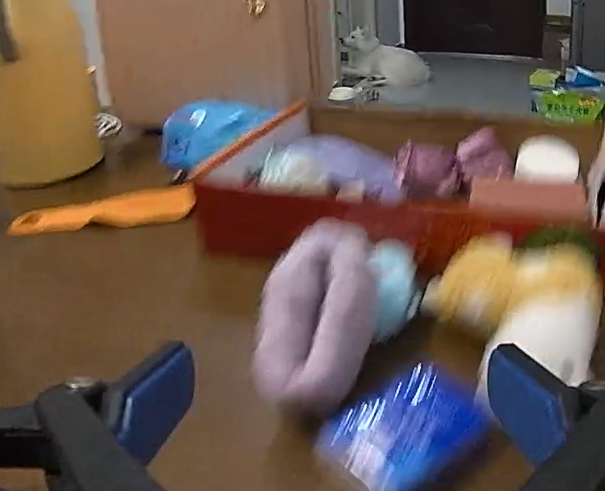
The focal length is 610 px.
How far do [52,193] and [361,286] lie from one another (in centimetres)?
48.6

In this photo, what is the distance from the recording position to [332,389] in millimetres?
311

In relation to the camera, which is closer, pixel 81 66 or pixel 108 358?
pixel 108 358

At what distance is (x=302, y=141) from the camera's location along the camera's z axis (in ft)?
1.99

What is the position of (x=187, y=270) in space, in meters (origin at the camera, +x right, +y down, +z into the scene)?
(-0.093, 0.021, 0.494)

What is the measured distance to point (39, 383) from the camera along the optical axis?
375mm

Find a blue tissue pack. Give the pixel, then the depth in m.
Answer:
(404, 431), 0.283 m

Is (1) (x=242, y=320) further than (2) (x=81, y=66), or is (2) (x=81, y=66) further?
(2) (x=81, y=66)

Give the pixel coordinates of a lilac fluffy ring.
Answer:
(313, 324)

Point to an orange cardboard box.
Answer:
(303, 216)

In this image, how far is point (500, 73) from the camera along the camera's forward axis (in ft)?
13.21

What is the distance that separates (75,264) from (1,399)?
0.18m

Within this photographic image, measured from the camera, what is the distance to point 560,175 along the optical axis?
52.1cm

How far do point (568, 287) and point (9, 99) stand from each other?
621mm

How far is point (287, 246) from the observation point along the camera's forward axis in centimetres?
47.9

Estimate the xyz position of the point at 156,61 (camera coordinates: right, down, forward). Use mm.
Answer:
(-195, -241, 769)

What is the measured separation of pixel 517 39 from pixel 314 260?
468.5cm

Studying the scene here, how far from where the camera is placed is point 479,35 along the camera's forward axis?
4.50 m

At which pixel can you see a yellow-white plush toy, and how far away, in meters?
(531, 291), 0.334 meters

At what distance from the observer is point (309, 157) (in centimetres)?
55.7

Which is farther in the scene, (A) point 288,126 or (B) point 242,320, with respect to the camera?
(A) point 288,126
